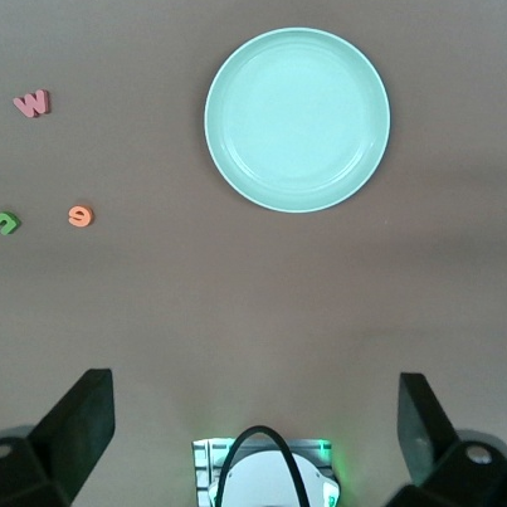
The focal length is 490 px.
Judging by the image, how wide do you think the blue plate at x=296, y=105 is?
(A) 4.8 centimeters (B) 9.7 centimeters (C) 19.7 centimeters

(C)

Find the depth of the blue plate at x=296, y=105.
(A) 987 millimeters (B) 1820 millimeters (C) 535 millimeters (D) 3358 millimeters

(C)

